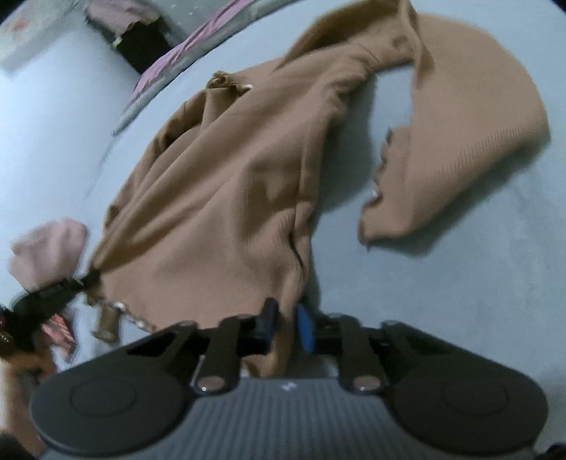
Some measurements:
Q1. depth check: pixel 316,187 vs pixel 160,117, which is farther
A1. pixel 160,117

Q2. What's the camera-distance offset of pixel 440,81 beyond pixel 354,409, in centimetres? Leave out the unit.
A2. 10.7

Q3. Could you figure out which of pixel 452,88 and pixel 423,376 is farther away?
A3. pixel 452,88

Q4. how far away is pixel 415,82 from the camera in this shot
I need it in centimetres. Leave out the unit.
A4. 16.5

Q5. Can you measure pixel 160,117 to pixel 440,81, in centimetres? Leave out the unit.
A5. 72.3

